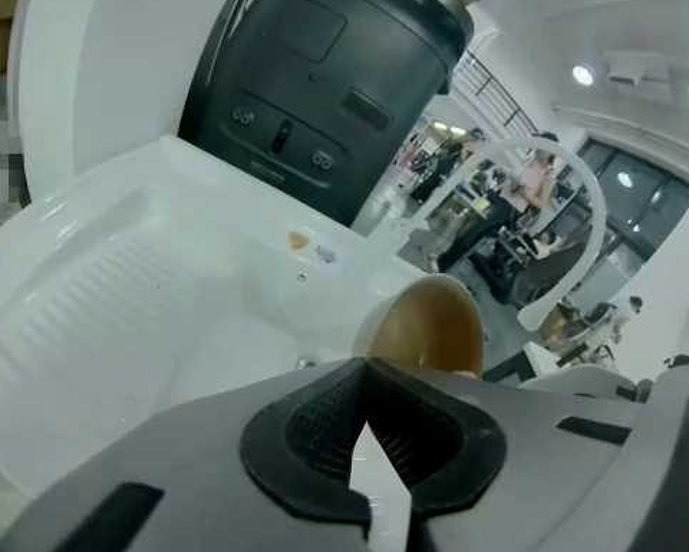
[INFO] camera range to point (327,337): 43.5 cm
[INFO] pixel of the bowl: (434,325)
[INFO] greater camera distance (point (383,164), point (411,397)): Point (383,164)
